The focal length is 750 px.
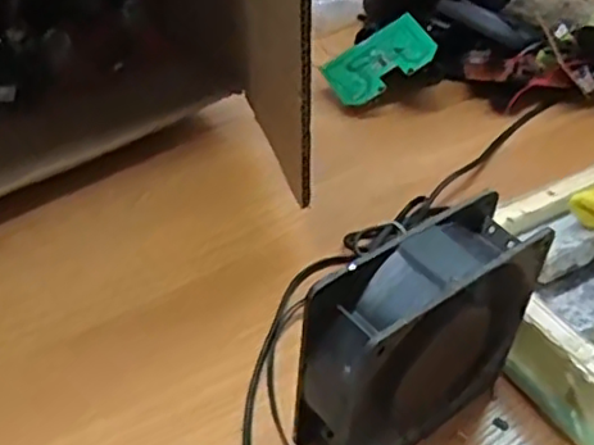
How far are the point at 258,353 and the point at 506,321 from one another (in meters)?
0.138

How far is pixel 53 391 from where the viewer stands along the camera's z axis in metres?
0.407

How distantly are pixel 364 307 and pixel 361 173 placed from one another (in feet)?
0.854

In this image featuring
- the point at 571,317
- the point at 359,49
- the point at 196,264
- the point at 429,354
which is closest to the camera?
the point at 429,354

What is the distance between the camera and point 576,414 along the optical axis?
378mm

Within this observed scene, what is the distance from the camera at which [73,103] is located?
58.7 cm

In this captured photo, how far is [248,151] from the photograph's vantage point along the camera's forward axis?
0.575 m

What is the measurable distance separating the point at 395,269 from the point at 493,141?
31.7 centimetres

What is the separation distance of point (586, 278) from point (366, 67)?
0.269 metres

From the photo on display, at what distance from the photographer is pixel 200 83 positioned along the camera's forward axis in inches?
23.52

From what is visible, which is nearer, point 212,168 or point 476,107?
point 212,168

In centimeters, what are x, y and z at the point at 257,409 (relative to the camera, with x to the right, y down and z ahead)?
(-2.1, 9.9, 39.9)

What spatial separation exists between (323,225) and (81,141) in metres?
0.193

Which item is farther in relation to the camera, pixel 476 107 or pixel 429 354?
pixel 476 107

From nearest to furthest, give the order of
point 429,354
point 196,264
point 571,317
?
point 429,354
point 571,317
point 196,264

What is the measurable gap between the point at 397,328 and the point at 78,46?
0.422 metres

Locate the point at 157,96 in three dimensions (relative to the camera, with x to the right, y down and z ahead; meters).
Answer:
(-0.108, -0.098, 0.597)

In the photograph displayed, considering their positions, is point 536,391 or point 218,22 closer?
point 536,391

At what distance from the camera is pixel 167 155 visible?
57.5 cm

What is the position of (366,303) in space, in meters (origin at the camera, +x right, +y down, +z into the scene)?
(0.030, 0.034, 0.316)

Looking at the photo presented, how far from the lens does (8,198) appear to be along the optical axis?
0.521m

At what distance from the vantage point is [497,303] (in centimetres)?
37.9

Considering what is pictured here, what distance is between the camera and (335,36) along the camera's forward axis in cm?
70.2
